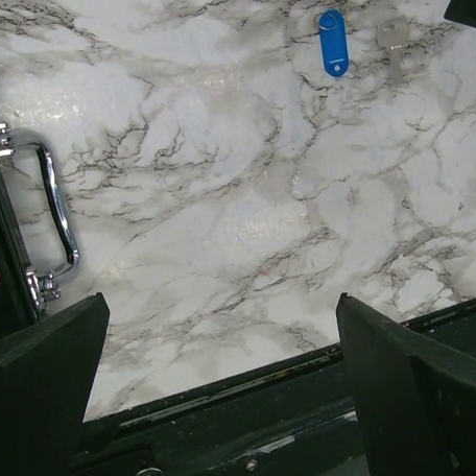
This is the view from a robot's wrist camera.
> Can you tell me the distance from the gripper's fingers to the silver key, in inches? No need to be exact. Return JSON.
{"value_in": 12}
